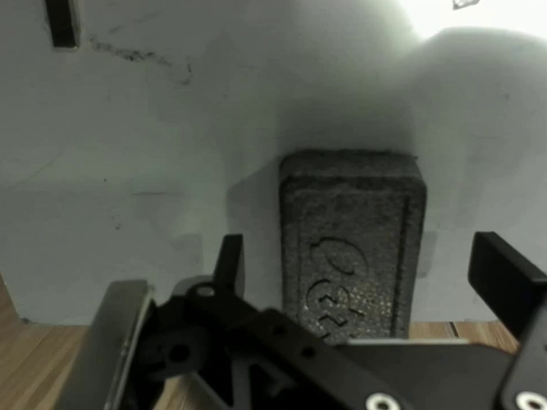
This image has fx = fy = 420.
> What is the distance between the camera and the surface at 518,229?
0.175 meters
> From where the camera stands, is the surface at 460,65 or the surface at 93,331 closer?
the surface at 93,331
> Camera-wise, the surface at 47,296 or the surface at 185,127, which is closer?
the surface at 185,127
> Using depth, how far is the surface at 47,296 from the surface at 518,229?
0.228 meters
